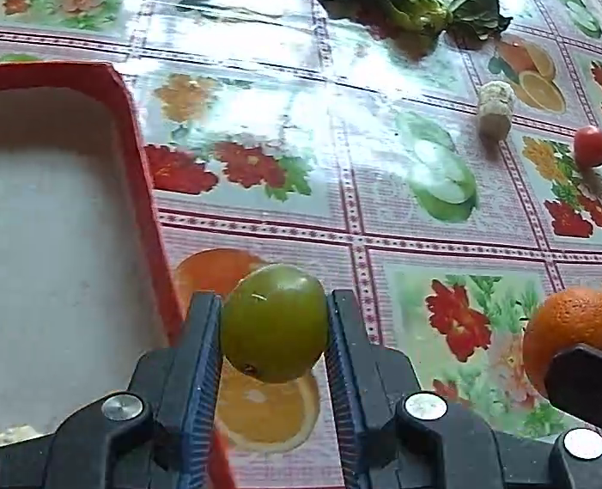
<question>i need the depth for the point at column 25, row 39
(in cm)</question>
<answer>27.6 centimeters</answer>
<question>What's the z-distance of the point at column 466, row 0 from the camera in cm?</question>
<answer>40.7 centimeters</answer>
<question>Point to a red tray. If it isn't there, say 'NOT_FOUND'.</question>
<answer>column 135, row 154</answer>
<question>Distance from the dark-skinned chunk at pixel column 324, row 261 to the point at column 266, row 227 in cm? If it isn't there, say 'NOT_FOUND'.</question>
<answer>NOT_FOUND</answer>
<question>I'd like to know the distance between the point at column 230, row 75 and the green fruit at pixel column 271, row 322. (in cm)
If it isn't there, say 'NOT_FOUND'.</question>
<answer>22.7 centimeters</answer>
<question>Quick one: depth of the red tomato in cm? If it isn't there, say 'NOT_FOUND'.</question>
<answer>34.7 centimeters</answer>
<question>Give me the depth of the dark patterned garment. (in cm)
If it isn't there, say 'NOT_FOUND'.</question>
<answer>NOT_FOUND</answer>
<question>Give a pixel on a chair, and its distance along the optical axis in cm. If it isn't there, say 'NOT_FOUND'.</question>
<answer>NOT_FOUND</answer>
